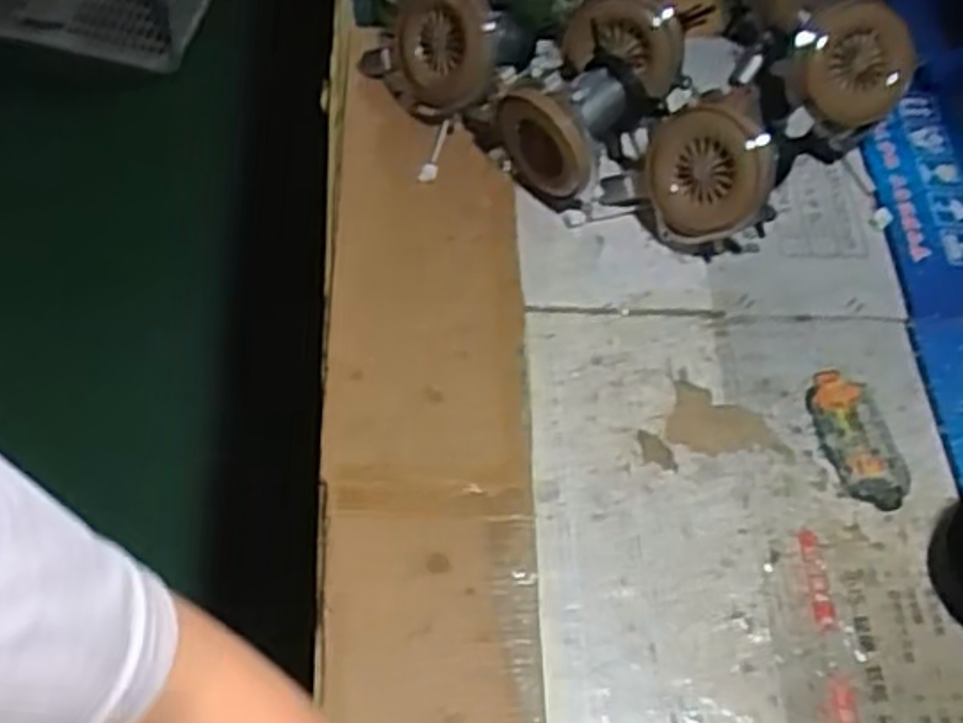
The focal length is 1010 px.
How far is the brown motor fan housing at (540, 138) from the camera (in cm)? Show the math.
Endpoints: (544, 90), (545, 199)
True span ≈ 8.9 cm
Span in the image = √((545 - 544)² + (199 - 90)²) = 109 px
Distance = focal length × true span / span in the image = 1010 × 8.9 / 109 = 82.5 cm
